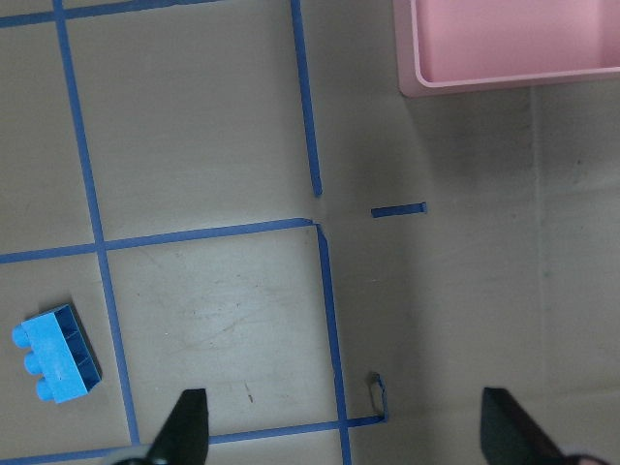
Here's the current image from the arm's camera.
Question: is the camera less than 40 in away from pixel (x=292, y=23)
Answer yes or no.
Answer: Yes

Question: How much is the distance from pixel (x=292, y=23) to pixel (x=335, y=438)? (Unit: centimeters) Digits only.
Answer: 46.1

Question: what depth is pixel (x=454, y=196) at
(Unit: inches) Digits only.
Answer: 19.2

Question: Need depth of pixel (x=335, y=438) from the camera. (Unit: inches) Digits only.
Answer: 20.5

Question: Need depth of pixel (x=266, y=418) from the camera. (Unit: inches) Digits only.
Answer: 20.4

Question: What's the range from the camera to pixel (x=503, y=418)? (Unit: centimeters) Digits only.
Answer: 12.8

